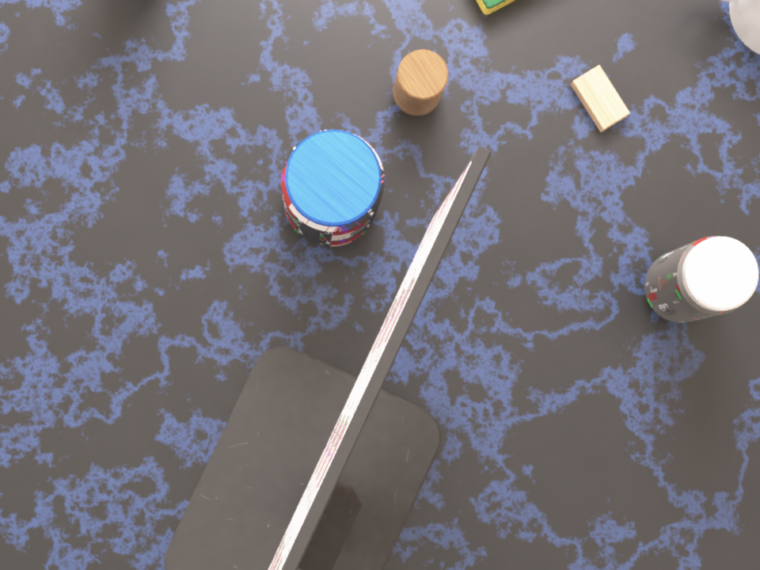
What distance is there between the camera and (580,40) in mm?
1364

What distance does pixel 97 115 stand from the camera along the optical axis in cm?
134.0

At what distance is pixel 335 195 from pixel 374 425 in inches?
8.70

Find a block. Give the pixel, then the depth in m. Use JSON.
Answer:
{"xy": [600, 98], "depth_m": 1.345}

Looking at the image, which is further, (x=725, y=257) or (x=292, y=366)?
(x=292, y=366)

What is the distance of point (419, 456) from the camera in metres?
1.321

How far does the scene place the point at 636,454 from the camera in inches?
52.73

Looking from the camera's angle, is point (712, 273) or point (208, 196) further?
point (208, 196)

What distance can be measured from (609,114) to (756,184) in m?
0.142

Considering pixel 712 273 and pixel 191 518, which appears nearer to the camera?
pixel 712 273

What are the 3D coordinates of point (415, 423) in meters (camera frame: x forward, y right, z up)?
(1.323, 0.029, -0.116)

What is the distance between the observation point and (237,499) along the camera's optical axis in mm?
1311

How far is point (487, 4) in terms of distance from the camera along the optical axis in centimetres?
133.6

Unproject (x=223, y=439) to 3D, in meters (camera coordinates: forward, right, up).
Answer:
(1.315, -0.130, -0.129)

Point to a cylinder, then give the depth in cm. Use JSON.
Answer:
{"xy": [419, 82], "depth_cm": 128.0}

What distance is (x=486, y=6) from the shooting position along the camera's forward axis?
133.7 centimetres

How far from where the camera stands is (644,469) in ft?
4.392

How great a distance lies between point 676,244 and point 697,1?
213mm

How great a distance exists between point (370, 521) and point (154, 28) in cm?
45.6
